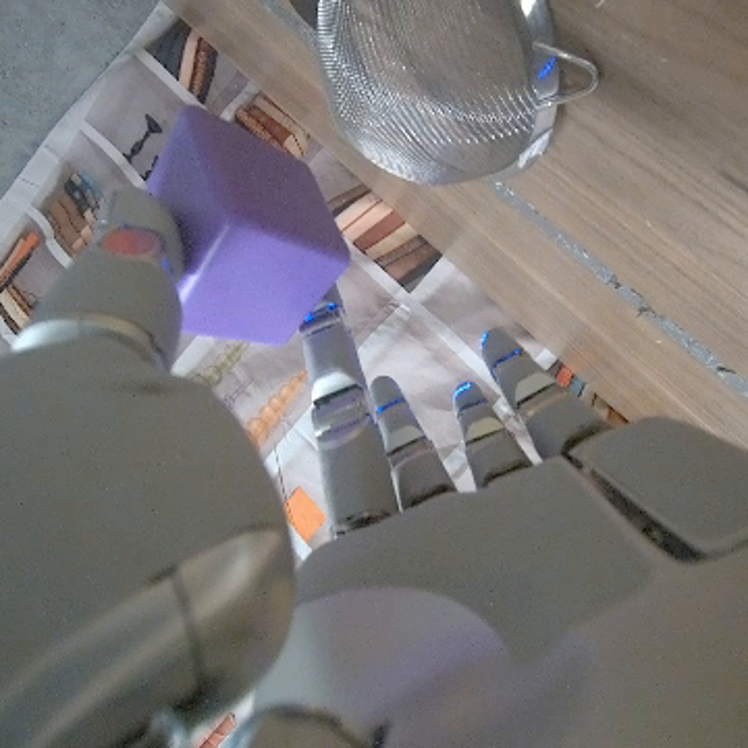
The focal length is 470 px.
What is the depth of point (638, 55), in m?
0.169
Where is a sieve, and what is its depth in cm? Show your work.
Pixel: (433, 84)
Endpoints: (327, 93), (589, 93)
Apparent size = 589 - 327 = 262 px
Real size ≈ 11.9 cm
Distance from the camera = focal length × real size / apparent size = 470 × 11.9 / 262 = 21.3 cm
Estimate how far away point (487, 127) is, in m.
0.213
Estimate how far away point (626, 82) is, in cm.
18.2
